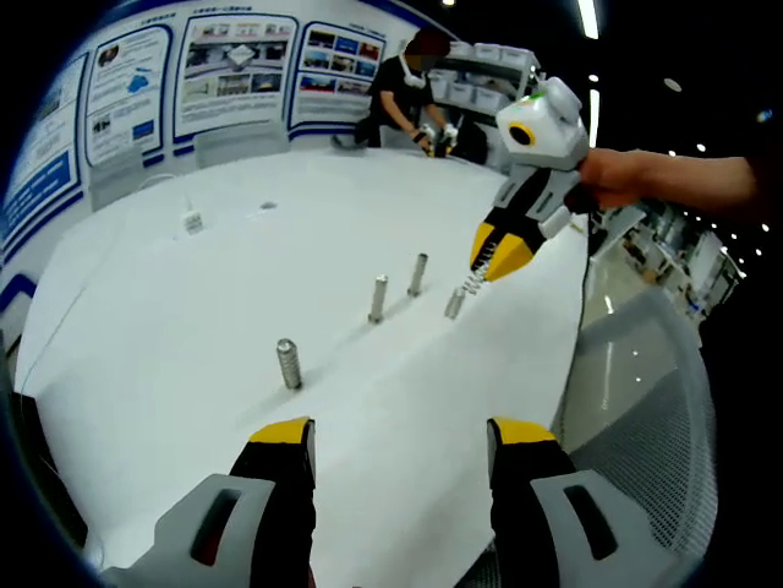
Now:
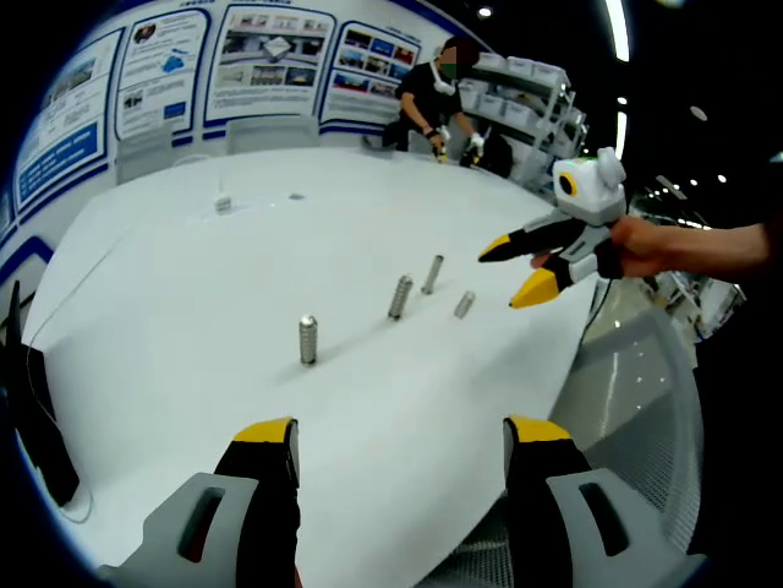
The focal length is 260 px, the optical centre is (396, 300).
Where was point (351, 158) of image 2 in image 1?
[323, 160]
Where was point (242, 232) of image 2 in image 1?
[215, 250]
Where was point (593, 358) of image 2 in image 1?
[594, 346]
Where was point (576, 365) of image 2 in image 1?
[579, 353]
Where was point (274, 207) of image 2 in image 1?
[246, 220]
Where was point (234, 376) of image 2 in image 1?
[218, 410]
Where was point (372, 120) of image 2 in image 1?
[342, 119]
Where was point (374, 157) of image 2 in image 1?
[347, 157]
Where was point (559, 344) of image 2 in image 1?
[556, 333]
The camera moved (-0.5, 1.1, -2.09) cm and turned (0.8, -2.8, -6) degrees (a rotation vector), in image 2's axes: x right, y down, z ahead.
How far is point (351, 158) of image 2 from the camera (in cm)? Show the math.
In image 1: (323, 160)
Lens distortion: too large to triangulate
Depth ≈ 91.1 cm
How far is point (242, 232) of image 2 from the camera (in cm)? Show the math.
In image 1: (215, 250)
Lens distortion: too large to triangulate
Depth ≈ 36.9 cm
